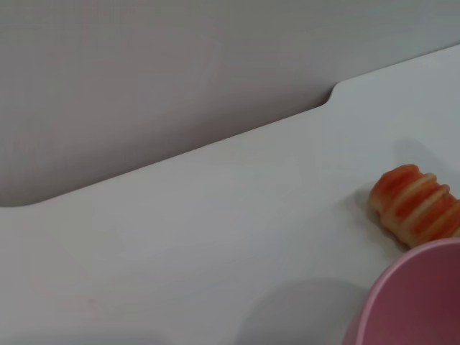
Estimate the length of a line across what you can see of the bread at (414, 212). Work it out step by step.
Real size ≈ 5.3 cm
Edge pixels: (393, 235), (441, 184)
Size in pixels = √((441 - 393)² + (235 - 184)²) = 70 px
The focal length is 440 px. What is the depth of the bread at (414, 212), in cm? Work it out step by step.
Depth = focal length · real size / size in pixels = 440 · 5.3 / 70 = 33.3 cm
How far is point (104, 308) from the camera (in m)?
0.268
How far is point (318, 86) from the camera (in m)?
0.486
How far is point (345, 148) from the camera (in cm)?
42.1
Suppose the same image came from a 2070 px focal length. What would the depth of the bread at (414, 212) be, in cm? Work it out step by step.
Depth = focal length · real size / size in pixels = 2070 · 5.3 / 70 = 156.7 cm
